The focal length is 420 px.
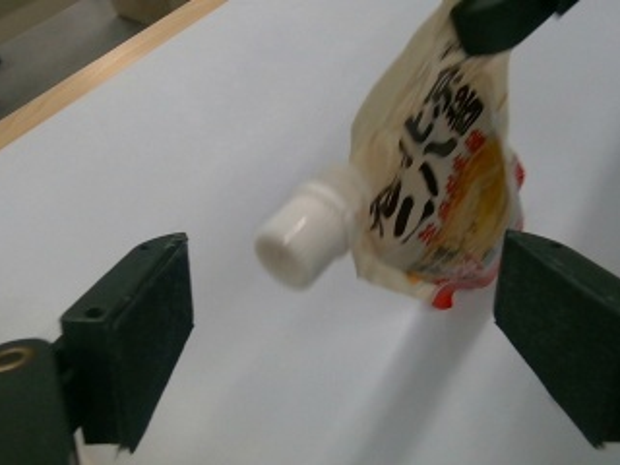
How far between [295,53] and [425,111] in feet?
1.008

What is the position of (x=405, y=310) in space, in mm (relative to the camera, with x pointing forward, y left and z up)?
(224, -51, -42)

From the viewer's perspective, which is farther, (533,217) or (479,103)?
(533,217)

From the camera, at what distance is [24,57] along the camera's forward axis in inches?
64.03

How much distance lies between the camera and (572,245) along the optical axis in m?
0.234

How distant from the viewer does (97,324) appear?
0.207 ft

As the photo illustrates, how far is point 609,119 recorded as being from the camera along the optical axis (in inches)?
11.32

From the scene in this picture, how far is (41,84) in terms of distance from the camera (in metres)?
1.498

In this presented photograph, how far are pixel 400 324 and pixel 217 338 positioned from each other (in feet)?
0.322

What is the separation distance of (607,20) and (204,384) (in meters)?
0.424

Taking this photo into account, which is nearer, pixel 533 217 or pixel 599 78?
pixel 533 217

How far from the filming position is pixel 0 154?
351mm

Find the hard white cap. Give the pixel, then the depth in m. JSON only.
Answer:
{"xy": [307, 233], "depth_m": 0.096}

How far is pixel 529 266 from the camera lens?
8.7 cm

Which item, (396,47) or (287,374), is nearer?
(287,374)

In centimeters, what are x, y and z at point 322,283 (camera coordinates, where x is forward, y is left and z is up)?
(24.0, -0.7, -2.9)

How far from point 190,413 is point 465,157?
17.3 cm

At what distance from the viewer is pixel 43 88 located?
1489 millimetres
